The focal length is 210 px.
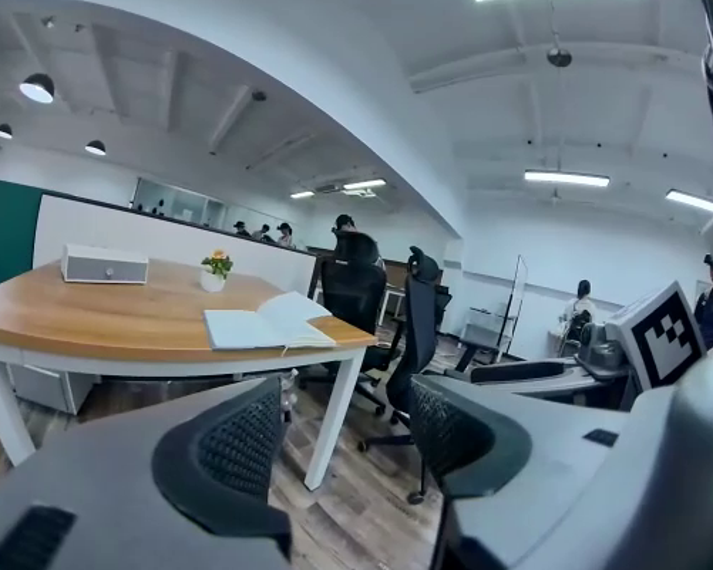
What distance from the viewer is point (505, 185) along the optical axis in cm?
375.3

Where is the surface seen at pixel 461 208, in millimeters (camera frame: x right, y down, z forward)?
(2135, -1530, 3972)

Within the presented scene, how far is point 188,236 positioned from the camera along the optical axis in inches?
39.61

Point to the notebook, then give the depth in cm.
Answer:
(265, 327), 49.6 cm

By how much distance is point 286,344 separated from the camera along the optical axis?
443mm

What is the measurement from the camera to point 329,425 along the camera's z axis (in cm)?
72.1

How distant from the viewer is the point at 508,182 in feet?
11.919

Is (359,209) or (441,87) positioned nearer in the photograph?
(441,87)

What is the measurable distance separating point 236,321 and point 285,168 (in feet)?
19.768

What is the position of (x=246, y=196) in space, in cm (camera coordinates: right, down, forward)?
(-304.3, -245.9, 529.1)

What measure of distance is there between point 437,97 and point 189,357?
11.847 ft

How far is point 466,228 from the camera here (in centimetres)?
429.5

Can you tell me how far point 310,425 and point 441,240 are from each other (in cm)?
448.8

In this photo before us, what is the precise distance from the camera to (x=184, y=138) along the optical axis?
3.699 metres

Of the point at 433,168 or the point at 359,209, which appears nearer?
the point at 433,168

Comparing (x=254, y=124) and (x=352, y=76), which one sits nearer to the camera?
(x=352, y=76)

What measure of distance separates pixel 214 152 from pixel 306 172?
2.544 m

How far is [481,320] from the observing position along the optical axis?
3.872 meters
